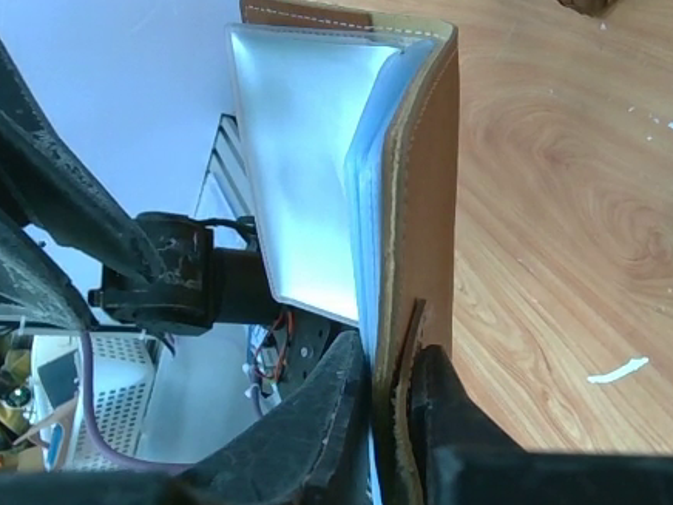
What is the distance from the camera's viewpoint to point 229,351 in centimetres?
71.1

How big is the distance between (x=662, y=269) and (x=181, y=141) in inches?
25.55

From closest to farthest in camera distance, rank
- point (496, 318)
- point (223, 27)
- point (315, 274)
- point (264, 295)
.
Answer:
point (315, 274), point (496, 318), point (264, 295), point (223, 27)

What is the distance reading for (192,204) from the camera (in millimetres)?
864

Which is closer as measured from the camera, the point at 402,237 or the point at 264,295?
the point at 402,237

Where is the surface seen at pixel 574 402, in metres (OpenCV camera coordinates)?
(0.110, 0.069, 0.292)

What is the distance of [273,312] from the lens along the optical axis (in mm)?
560

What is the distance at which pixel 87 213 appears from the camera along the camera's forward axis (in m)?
0.17

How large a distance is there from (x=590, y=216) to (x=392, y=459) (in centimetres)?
21.8

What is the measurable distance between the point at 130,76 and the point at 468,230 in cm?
50.8

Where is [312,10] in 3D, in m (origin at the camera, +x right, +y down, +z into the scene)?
(-0.006, -0.063, 0.177)

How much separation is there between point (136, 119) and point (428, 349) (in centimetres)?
71.1

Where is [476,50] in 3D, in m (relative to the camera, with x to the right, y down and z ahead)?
(0.084, -0.120, 0.389)

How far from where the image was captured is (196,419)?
78.6 centimetres

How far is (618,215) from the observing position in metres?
0.28

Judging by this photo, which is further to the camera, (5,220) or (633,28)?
(633,28)

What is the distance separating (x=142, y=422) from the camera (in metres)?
0.96

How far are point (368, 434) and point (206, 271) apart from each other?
1.375 ft

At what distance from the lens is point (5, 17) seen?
68.6 centimetres

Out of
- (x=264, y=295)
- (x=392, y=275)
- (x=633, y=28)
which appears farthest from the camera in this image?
(x=264, y=295)

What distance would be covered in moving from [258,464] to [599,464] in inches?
2.10

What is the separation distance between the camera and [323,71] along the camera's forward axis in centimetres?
18.1

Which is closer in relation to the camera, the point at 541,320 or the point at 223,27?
the point at 541,320
